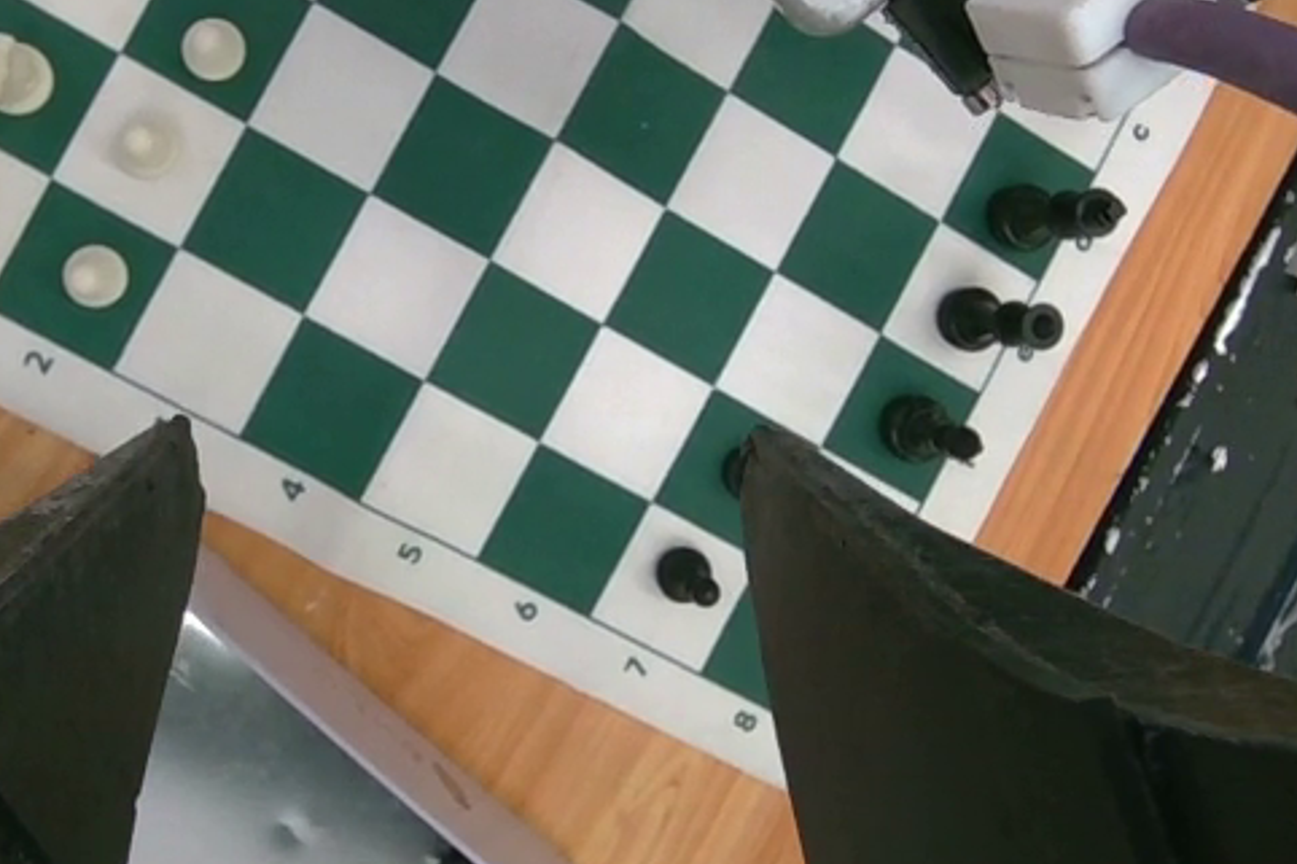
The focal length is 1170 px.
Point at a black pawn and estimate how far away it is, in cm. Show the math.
Position in the image: (978, 321)
Opposite edges: (937, 320), (1061, 320)
Apparent span = 1061 − 937 = 124 px
Actual span ≈ 3.5 cm
Distance from the camera = focal length × actual span ÷ apparent span = 1170 × 3.5 ÷ 124 = 33.0 cm
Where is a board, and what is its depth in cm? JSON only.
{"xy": [558, 227], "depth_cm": 32.1}
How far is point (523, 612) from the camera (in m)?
0.33
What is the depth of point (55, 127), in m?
0.30
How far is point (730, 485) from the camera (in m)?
0.33
